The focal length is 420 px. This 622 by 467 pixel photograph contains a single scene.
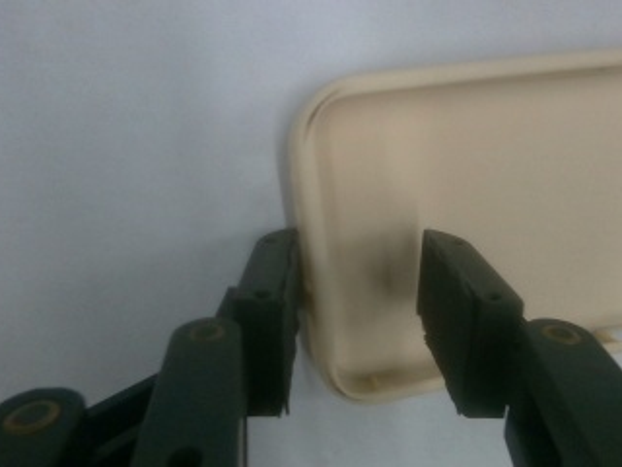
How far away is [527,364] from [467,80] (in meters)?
0.076

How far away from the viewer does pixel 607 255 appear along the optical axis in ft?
0.423

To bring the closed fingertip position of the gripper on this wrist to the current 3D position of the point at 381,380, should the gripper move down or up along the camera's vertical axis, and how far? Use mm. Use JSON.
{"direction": "down", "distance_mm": 37}

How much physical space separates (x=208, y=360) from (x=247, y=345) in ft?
0.038

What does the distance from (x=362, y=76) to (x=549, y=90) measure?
0.173 feet

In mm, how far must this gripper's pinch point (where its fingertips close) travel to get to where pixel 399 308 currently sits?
23

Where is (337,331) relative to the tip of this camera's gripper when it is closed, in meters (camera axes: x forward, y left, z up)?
(0.008, 0.004, -0.022)

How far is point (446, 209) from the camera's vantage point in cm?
11.6

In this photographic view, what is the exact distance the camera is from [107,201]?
102 mm

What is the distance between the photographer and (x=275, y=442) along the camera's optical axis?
0.417 feet

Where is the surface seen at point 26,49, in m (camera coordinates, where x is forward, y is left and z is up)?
(0.092, 0.061, 0.039)

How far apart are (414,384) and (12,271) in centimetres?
11.1

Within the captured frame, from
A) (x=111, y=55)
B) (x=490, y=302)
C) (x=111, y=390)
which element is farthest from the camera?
(x=111, y=390)

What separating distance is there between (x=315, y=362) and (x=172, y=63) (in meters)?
0.086

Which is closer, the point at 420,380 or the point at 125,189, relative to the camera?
the point at 125,189

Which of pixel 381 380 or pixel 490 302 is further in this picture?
pixel 381 380

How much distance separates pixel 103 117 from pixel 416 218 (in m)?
0.082

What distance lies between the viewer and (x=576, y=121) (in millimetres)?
116

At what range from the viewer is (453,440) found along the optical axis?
138mm

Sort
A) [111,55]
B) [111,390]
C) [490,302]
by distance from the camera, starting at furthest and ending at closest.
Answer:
[111,390] > [111,55] > [490,302]

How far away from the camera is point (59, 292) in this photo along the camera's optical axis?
106 mm

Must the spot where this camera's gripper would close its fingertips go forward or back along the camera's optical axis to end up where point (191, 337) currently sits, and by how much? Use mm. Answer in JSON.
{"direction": "back", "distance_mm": 46}

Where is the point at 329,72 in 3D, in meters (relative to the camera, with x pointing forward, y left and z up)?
(0.103, -0.005, 0.039)

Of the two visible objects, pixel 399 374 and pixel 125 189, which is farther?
pixel 399 374

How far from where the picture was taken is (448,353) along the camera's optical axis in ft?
0.249

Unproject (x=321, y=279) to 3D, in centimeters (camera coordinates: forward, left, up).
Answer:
(10.6, -0.3, -1.1)

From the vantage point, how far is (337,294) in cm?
11.7
